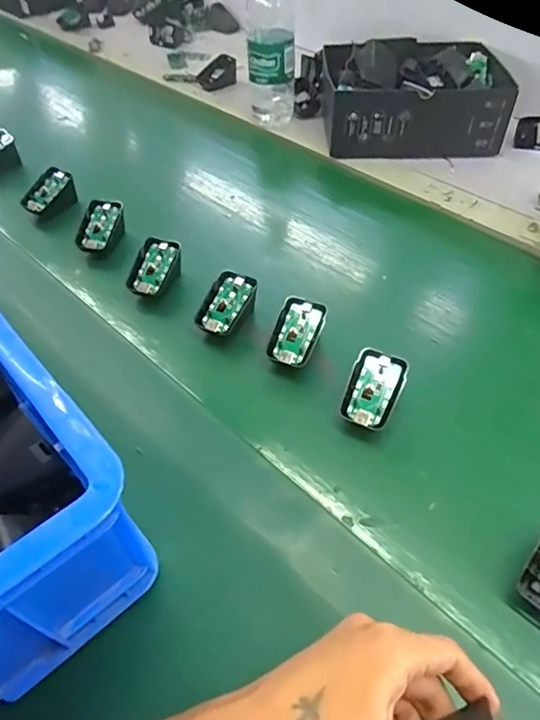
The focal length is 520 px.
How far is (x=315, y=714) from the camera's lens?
0.232 meters

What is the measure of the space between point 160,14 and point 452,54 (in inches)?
28.87

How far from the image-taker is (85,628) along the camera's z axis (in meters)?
0.346

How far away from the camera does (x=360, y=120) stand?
0.699 metres

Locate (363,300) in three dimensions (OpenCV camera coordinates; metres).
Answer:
(0.105, -0.067, 0.583)

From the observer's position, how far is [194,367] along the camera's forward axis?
20.23 inches

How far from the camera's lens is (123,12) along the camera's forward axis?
122.9 cm

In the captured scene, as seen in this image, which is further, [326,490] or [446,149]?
[446,149]

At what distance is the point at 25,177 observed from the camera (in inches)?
30.36

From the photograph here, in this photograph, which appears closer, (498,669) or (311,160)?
(498,669)

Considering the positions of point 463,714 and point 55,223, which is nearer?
point 463,714

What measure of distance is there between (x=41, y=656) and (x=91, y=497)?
15.7cm

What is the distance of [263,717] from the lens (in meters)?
0.237

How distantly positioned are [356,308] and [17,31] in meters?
1.174

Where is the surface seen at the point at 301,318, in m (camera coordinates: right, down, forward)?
(0.031, -0.041, 0.508)

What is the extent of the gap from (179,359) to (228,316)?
0.215ft

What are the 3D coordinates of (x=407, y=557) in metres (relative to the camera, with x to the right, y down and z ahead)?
(0.101, 0.145, 0.384)

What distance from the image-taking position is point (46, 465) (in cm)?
30.5

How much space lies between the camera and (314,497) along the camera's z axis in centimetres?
41.9

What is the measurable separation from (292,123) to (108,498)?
2.415 feet

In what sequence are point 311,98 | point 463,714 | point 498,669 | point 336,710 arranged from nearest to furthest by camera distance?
point 336,710 → point 463,714 → point 498,669 → point 311,98

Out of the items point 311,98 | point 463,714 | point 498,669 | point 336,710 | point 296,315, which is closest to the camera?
point 336,710

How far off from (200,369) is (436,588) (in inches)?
10.99
